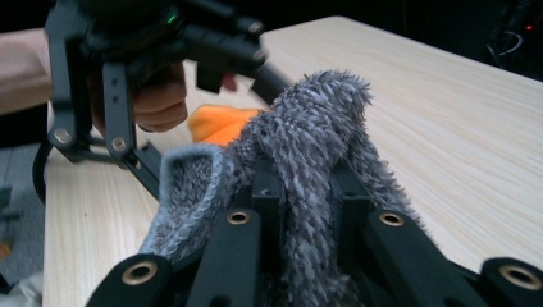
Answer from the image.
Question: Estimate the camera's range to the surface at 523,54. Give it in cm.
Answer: About 142.0 cm.

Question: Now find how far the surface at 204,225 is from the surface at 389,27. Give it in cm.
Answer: About 154.8 cm.

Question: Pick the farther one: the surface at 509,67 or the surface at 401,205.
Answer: The surface at 509,67.

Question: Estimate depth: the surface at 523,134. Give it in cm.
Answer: About 30.3 cm.

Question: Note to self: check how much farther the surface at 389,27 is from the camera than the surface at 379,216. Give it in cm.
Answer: About 129.1 cm.

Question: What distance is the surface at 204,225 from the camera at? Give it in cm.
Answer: About 8.8 cm.

